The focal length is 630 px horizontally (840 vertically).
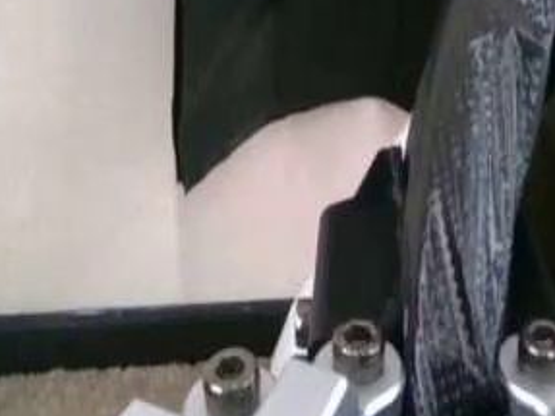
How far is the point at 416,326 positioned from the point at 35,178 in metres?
0.413

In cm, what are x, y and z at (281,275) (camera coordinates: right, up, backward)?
(0.6, -4.4, -55.1)

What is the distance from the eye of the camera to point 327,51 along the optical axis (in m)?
0.419

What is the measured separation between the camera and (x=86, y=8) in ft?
1.306

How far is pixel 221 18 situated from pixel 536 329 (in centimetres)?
28.4

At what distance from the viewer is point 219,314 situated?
55.5cm

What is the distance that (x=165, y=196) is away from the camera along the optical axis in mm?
486

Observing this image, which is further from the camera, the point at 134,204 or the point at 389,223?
the point at 134,204

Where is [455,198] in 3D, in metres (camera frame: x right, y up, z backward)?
(0.026, 0.001, -0.088)

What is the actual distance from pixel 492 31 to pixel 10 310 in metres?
0.492

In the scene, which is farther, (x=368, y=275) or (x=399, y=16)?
(x=399, y=16)

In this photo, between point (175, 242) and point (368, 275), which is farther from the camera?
point (175, 242)

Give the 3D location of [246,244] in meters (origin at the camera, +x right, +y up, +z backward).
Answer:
(-0.023, -0.023, -0.525)

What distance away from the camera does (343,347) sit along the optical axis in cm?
8.8

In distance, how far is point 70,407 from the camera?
21.31 inches

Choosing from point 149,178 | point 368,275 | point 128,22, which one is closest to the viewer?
point 368,275

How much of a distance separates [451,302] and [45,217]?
0.432m

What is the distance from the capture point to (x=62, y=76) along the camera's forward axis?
1.373ft

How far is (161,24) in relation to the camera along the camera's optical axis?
0.412m

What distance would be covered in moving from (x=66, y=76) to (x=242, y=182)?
13.9 cm

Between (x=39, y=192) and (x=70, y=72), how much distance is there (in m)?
0.080

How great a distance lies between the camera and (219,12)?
34.2 cm

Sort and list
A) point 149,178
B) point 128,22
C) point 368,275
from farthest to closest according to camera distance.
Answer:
point 149,178 → point 128,22 → point 368,275
